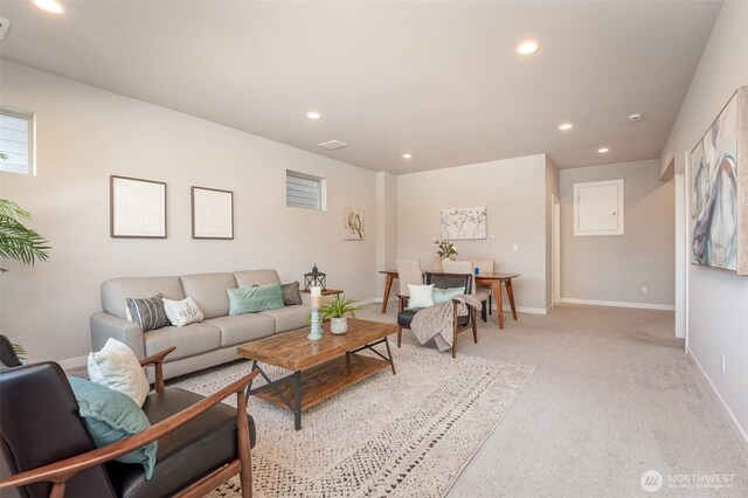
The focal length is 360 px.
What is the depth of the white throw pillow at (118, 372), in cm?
147.4
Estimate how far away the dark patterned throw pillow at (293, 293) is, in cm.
425.8
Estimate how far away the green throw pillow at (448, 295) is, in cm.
411.3
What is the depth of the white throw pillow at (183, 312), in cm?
318.8
